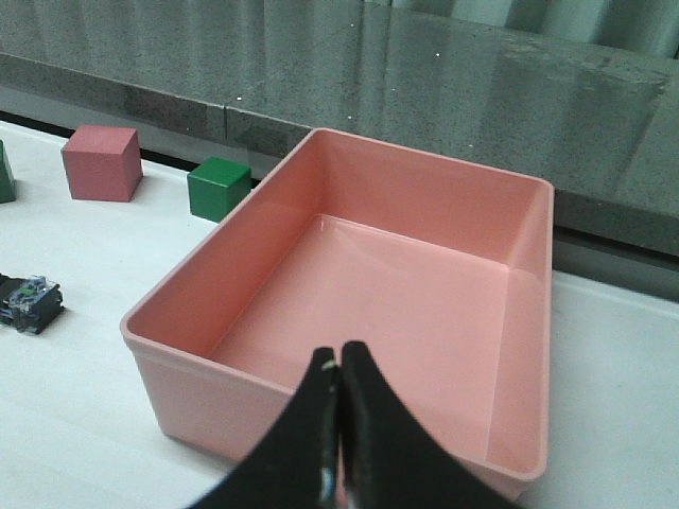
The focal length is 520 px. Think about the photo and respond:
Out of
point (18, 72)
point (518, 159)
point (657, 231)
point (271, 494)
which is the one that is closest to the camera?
point (271, 494)

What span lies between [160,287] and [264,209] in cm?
14.1

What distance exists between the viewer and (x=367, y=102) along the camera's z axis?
2.049 ft

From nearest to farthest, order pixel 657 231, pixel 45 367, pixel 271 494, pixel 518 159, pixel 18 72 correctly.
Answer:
pixel 271 494
pixel 45 367
pixel 657 231
pixel 518 159
pixel 18 72

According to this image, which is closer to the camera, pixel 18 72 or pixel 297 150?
pixel 297 150

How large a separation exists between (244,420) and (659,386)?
34.9 centimetres

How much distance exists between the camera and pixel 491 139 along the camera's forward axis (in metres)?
0.581

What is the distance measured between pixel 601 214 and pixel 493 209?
3.85 inches

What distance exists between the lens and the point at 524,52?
868mm

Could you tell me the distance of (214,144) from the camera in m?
0.600

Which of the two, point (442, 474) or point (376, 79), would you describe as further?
point (376, 79)

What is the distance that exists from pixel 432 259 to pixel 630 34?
29.93 inches

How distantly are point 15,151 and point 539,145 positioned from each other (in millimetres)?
608

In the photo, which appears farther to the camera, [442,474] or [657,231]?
[657,231]

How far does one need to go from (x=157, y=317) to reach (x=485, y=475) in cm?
20.9

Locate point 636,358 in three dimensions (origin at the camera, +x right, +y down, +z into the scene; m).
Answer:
(0.262, 0.102, 0.461)

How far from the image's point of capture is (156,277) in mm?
483

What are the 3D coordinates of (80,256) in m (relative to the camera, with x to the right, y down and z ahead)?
(-0.241, 0.013, 0.495)

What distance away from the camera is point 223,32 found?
0.760m

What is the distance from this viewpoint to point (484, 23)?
101.5cm

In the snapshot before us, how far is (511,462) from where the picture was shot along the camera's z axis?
11.80 inches

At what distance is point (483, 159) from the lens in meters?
0.539

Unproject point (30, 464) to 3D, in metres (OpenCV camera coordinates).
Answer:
(-0.194, 0.141, 0.333)
